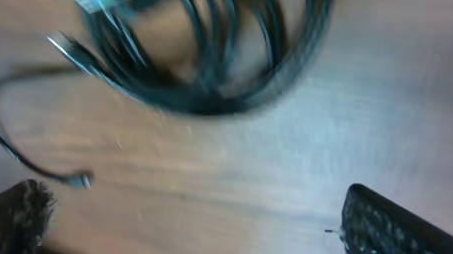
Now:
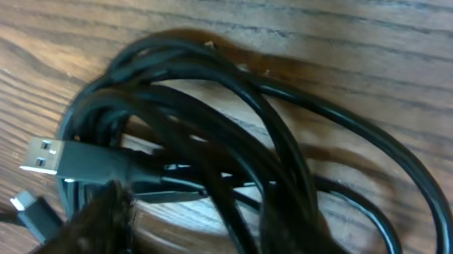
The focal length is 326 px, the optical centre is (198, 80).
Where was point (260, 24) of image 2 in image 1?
out of view
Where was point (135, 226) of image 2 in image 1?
[148, 46]
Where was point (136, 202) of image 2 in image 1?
[143, 25]
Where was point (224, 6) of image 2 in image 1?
out of view
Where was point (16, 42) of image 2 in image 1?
out of view
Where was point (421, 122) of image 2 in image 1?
out of view
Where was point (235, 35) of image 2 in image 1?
out of view
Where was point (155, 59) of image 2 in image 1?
out of view
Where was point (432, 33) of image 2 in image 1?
out of view
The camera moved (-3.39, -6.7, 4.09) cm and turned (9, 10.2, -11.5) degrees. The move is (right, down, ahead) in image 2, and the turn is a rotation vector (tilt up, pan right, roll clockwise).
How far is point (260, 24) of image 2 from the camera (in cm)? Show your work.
Same point in image 1: out of view, so can't triangulate
Depth by eye: about 11.0 cm
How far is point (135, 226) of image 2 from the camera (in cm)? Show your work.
Same point in image 1: (148, 46)
Lens distortion: small
With the camera's turn undone = (148, 46) rotated by (-9, -10.2, 11.5) degrees = (90, 81)
Parallax in y = 81 - 226 = -145 px
Pixels from centre = 81 - 80 = 1 px
Depth = (focal length * move down - pixels from centre * move ahead) / parallax = (326 * (-6.7) - 1 * 4.09) / (-145) = (-2184.2 - 4.09) / (-145) = -2188.29 / (-145) = 15.1 cm
